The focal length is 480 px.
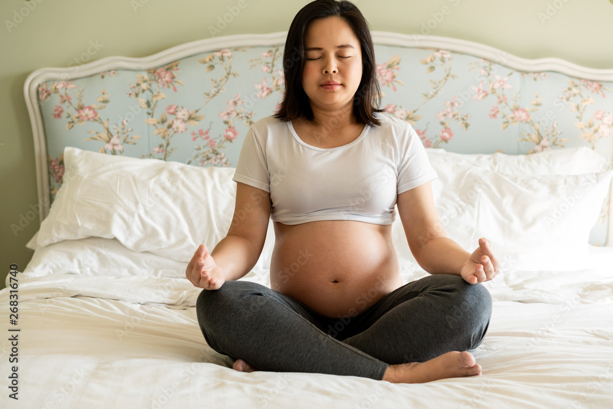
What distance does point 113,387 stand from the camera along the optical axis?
70 centimetres

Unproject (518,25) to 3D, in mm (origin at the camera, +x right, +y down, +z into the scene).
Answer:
(919, -775, 2078)

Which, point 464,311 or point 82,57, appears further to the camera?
point 82,57

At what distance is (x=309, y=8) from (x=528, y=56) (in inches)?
54.7

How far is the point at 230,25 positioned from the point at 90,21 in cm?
59

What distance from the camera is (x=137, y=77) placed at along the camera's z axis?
1994 mm

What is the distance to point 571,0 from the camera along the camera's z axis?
6.80 feet

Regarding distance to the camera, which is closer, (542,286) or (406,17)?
(542,286)

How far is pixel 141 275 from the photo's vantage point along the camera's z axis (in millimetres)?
1560

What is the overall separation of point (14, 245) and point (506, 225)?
6.70ft

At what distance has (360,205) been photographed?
1058 millimetres

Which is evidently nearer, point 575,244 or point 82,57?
point 575,244

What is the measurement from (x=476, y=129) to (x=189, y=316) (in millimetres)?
1442

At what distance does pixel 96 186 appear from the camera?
5.49ft

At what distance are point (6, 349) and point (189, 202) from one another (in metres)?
0.84

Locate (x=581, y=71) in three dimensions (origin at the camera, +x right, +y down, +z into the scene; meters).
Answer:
(1.16, -0.56, 2.03)

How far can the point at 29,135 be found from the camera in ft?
6.75

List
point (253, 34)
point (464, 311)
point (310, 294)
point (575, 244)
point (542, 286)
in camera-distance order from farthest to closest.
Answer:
1. point (253, 34)
2. point (575, 244)
3. point (542, 286)
4. point (310, 294)
5. point (464, 311)

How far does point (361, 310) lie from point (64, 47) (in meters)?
1.76

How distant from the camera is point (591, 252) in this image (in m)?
1.86

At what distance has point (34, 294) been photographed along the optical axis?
1.27 m

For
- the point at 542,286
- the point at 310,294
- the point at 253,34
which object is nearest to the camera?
the point at 310,294

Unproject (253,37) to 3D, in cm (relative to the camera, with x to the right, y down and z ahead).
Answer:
(-22, -70, 201)
